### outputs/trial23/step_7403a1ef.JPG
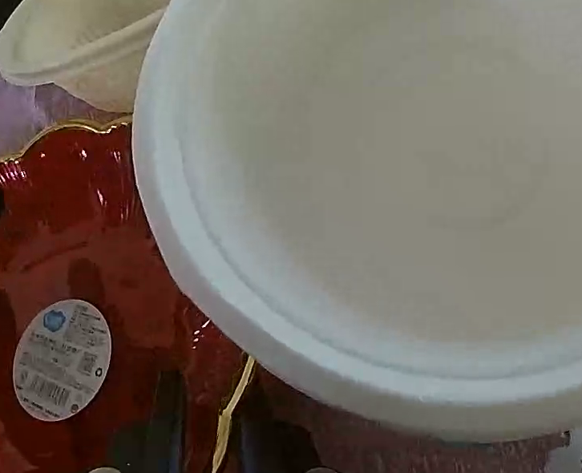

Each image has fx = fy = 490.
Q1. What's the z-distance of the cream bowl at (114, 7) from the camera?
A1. 220 mm

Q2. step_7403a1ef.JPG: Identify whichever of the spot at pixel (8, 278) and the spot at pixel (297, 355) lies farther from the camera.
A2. the spot at pixel (8, 278)

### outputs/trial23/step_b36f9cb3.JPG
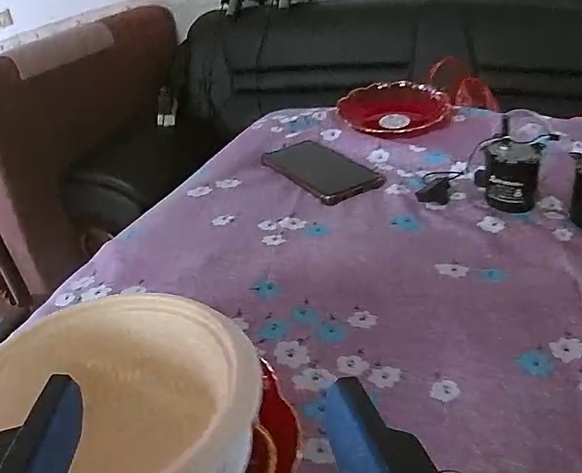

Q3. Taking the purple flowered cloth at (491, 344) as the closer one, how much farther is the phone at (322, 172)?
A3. 246 mm

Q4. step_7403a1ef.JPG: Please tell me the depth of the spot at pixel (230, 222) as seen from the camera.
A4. 105 mm

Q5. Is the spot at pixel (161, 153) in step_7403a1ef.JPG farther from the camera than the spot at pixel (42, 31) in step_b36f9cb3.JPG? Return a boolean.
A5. false

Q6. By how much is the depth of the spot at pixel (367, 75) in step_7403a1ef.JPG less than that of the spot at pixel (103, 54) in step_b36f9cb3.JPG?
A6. 1314 mm

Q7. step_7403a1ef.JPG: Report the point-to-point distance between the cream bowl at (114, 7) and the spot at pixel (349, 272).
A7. 195 mm

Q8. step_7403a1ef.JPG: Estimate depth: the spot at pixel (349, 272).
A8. 107 mm

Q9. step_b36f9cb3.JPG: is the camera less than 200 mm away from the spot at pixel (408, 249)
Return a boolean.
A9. false

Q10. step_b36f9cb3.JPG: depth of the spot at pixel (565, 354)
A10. 287 mm

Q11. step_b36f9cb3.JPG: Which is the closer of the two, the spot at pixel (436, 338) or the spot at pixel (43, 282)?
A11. the spot at pixel (436, 338)

